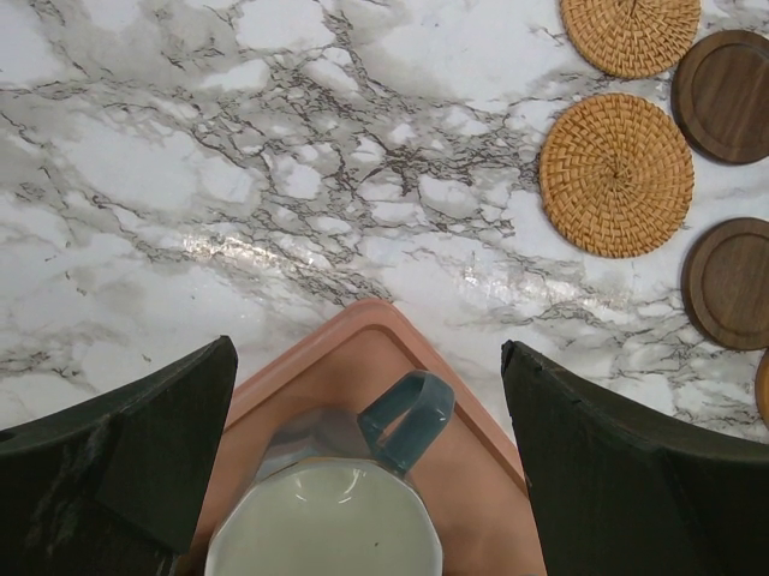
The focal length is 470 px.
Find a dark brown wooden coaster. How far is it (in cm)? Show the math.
Location: (719, 99)
Opposite edges: (720, 33), (720, 160)
Size in pixels = 160 − 33 = 127 px
Actual size ≈ 8.6 cm
Depth = focal length × actual size / size in pixels = 470 × 8.6 / 127 = 31.8 cm
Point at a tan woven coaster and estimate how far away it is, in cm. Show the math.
Location: (615, 162)
Opposite edges: (616, 94), (616, 257)
Size in pixels = 257 − 94 = 163 px
Actual size ≈ 10.7 cm
Depth = focal length × actual size / size in pixels = 470 × 10.7 / 163 = 30.9 cm
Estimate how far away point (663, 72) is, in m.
0.312
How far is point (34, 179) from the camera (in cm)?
27.0
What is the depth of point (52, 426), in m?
0.082
